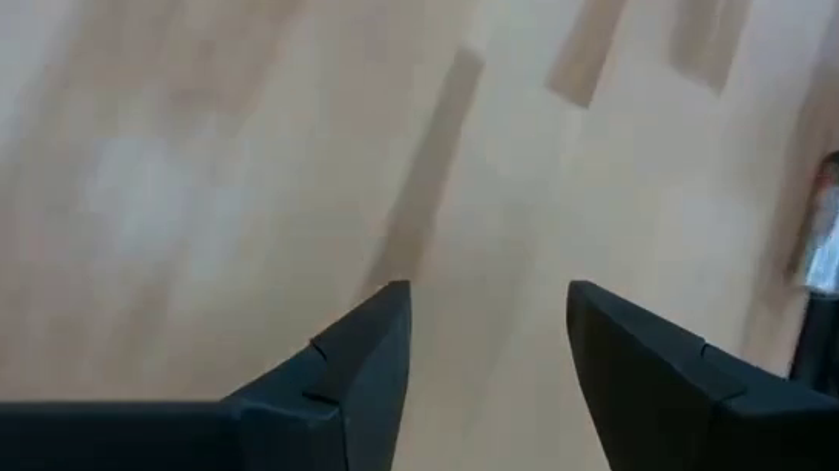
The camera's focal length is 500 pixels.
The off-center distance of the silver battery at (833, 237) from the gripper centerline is 11.7 centimetres to the right.
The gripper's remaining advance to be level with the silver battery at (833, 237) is 5.2 centimetres.
